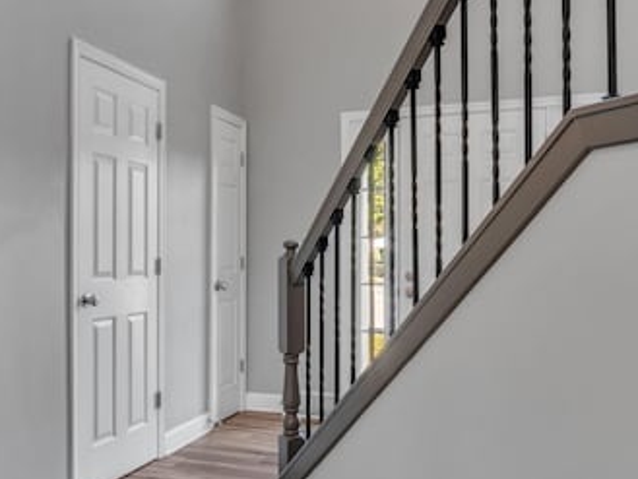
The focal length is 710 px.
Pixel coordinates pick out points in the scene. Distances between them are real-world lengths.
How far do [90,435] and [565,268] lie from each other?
2517 mm

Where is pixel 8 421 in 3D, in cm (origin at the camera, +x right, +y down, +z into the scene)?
(-121, 71, 267)

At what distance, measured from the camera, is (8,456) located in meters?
2.66

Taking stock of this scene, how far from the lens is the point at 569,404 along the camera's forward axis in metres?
1.34

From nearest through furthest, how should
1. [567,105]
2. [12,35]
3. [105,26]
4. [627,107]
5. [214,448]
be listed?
[627,107]
[567,105]
[12,35]
[105,26]
[214,448]

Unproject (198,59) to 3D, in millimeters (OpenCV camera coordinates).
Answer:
(-745, -1106, 4346)

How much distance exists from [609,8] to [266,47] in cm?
394

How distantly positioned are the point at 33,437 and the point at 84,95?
1500 mm

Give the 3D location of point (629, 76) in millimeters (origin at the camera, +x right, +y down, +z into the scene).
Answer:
(1755, -925, 4210)

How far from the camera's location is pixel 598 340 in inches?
50.2

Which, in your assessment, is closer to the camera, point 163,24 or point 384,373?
point 384,373

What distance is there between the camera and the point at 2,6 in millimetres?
2670

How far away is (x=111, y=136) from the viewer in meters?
3.39

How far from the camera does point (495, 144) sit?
167 cm

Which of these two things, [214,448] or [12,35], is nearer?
[12,35]

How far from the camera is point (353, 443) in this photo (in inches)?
83.1

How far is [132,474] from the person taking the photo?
351cm

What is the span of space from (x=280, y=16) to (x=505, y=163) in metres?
1.88

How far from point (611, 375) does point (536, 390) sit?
0.20 meters

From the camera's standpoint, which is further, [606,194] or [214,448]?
[214,448]

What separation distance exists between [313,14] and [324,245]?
2989 mm

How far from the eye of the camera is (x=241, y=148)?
4.97 m

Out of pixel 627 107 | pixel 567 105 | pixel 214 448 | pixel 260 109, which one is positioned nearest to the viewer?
pixel 627 107
